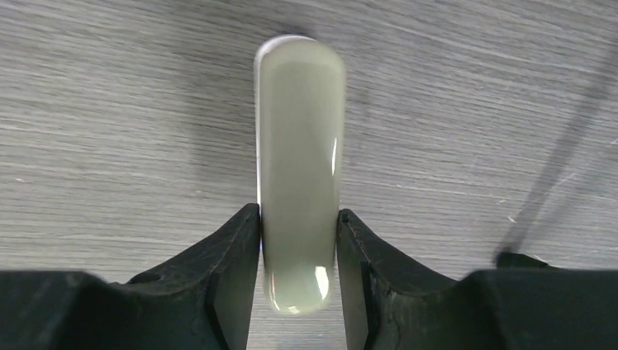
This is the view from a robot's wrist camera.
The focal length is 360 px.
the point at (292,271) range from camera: 14 centimetres
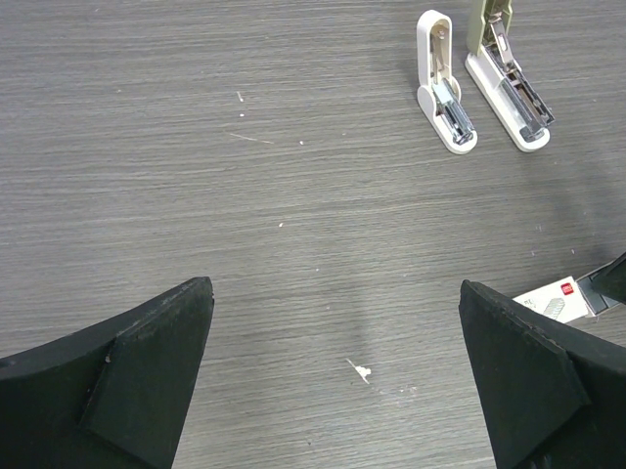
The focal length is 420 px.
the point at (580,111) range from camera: 36 centimetres
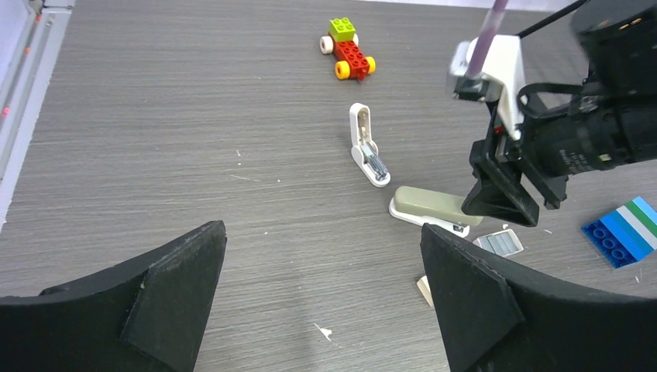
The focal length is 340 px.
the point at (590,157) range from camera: 24 centimetres
